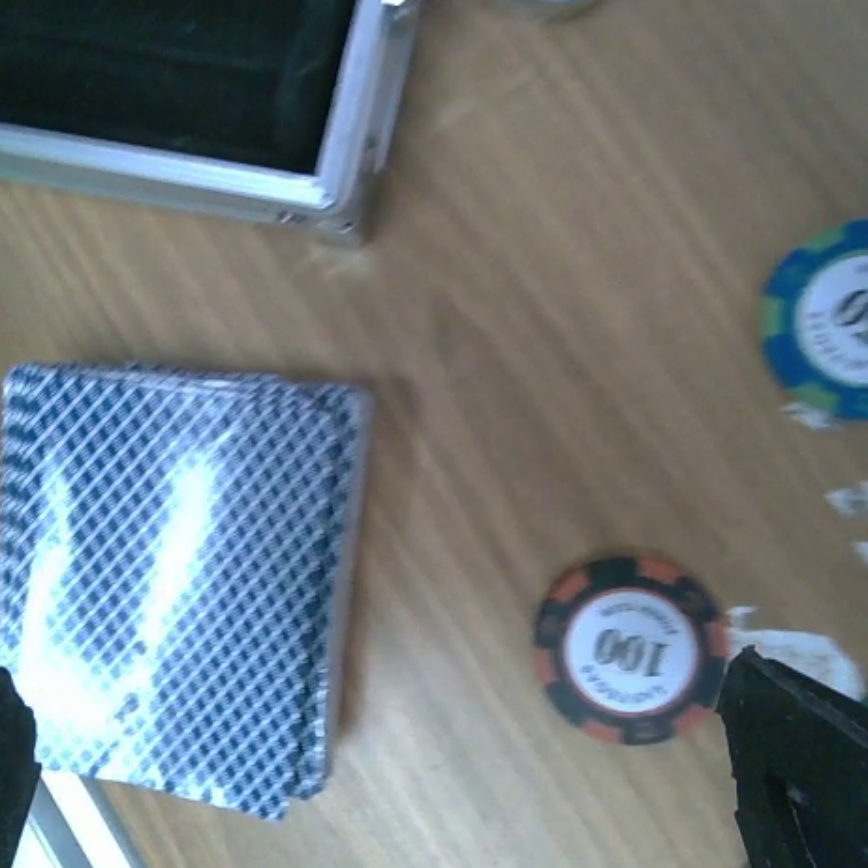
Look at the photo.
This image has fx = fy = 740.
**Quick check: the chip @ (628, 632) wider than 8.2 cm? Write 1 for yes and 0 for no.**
0

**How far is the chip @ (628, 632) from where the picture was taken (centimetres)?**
15 cm from the camera.

